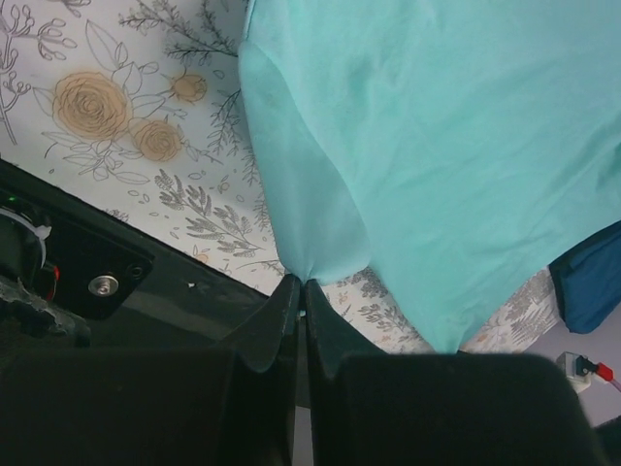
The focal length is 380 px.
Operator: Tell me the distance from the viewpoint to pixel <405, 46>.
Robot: I'd say 27.4cm.
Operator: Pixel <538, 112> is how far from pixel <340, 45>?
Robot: It's about 23.6cm.
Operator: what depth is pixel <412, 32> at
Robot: I'd say 27.0cm.
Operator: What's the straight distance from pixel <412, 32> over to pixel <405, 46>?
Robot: The distance is about 1.0cm.
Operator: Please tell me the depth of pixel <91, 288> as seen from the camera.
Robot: Around 28.0cm.
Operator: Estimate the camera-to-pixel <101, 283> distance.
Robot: I'd say 28.1cm.
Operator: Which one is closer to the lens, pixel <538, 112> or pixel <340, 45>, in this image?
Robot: That would be pixel <340, 45>.
